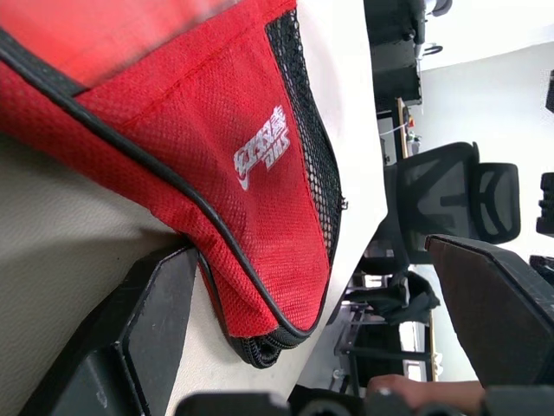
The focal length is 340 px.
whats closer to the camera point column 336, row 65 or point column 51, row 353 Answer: Point column 51, row 353.
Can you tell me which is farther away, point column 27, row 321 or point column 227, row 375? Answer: Point column 227, row 375.
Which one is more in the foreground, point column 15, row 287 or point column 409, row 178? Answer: Point column 15, row 287.
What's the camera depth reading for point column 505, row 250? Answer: 7.8 centimeters.
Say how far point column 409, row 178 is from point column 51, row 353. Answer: 112.8 centimeters.
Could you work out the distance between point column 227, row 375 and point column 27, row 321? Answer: 7.7 centimeters.
